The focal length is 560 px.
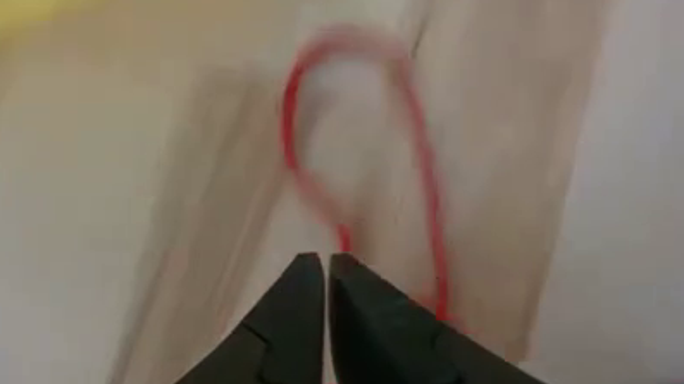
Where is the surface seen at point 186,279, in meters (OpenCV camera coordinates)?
(-0.035, 0.020, 0.124)

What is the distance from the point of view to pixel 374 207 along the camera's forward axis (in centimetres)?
12.6

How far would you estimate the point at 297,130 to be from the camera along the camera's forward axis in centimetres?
12.6

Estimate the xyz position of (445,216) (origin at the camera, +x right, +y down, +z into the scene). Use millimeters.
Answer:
(22, 5, 126)

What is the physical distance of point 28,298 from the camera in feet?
0.40

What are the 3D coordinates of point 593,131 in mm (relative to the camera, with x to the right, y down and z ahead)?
(54, -13, 128)

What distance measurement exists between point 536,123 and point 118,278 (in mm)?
100

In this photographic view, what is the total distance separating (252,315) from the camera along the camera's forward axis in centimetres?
7.7

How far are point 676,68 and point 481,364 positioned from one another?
0.314 ft

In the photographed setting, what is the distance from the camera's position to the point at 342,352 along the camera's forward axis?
3.60 inches

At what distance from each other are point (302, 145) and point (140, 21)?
0.05 meters

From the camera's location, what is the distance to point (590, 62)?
129mm

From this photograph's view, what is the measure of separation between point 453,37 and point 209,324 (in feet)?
0.28

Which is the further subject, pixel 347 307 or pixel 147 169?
pixel 147 169

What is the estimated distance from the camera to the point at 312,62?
0.13 meters

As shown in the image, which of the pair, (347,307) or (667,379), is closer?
(347,307)

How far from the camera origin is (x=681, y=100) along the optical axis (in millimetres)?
129

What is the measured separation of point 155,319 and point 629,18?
0.410 feet

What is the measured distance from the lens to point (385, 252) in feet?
0.41

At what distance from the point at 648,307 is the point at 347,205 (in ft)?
0.22
